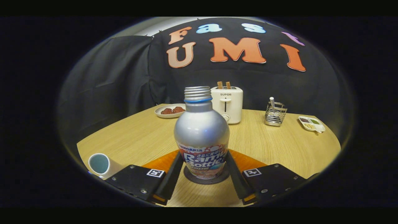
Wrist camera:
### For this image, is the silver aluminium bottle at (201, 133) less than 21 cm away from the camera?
Yes.

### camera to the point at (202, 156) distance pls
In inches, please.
3.8 in.

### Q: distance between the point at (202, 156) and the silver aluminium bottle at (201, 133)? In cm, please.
3.0 cm.

